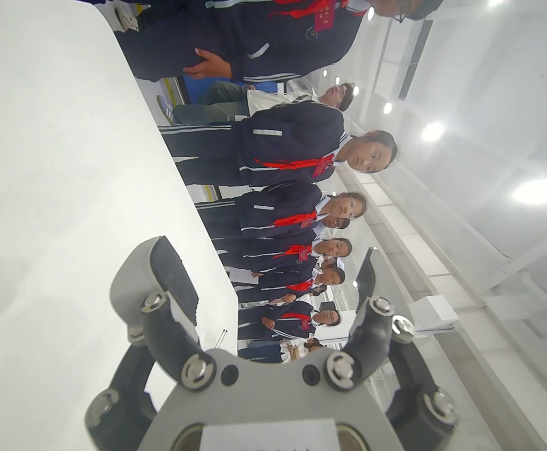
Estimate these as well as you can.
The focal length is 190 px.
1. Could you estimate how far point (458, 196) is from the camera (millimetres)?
2429 millimetres
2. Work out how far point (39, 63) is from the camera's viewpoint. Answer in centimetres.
17.2 centimetres
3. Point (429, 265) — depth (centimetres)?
268.2 centimetres
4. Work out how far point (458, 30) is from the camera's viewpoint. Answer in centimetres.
209.2 centimetres
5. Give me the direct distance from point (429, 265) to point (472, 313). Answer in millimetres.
656 millimetres
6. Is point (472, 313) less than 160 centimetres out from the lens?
no
